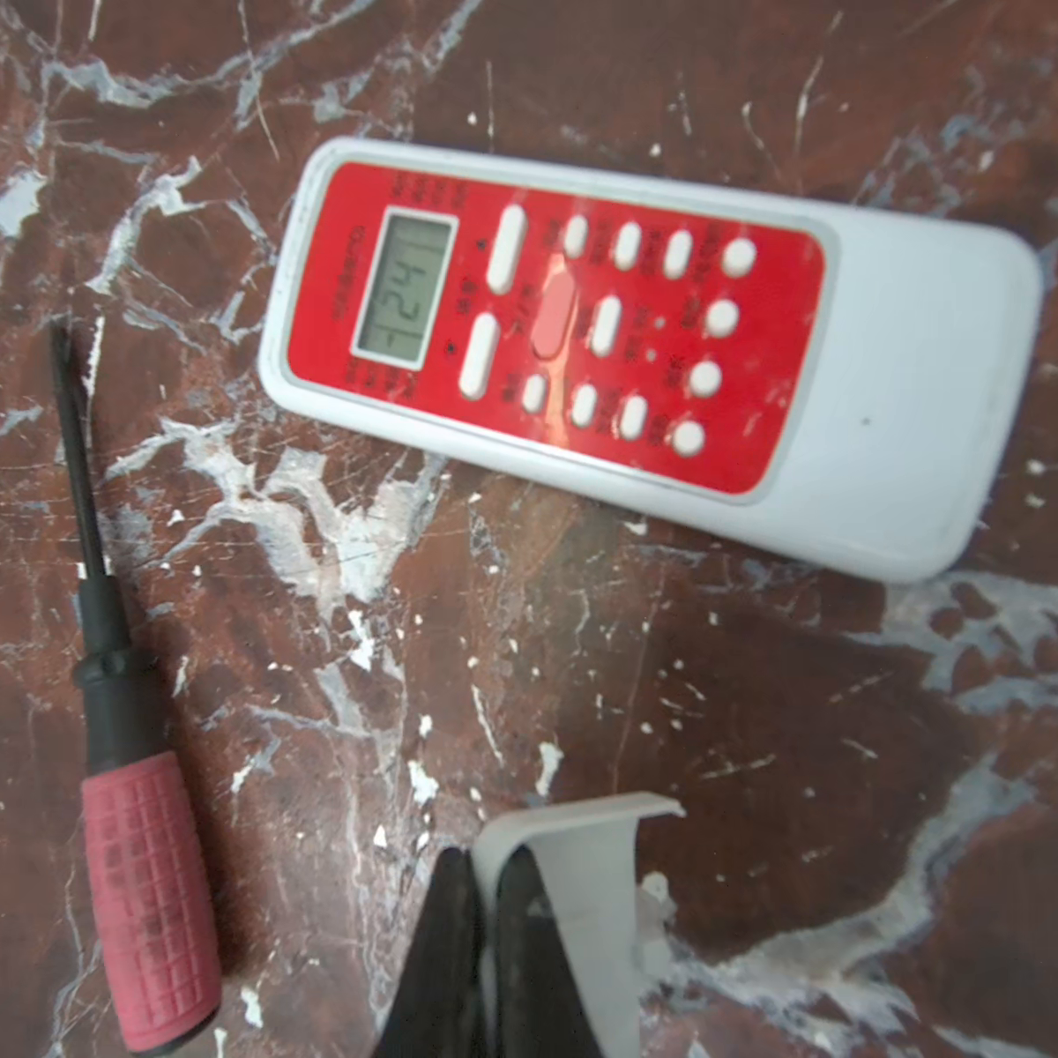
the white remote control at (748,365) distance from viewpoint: 0.100 m
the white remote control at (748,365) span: 0.133 m
